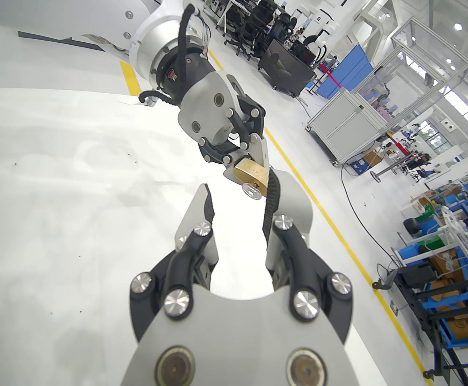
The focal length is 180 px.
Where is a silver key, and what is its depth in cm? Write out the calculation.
Location: (252, 190)
Opposite edges: (242, 185), (260, 197)
Size in pixels = √((260 − 242)² + (197 − 185)²) = 22 px
Physical size ≈ 2.3 cm
Distance from the camera = focal length × physical size ÷ size in pixels = 180 × 2.3 ÷ 22 = 18.8 cm
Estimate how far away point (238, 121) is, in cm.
16.3
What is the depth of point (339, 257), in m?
1.609
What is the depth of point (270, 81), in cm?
381.6
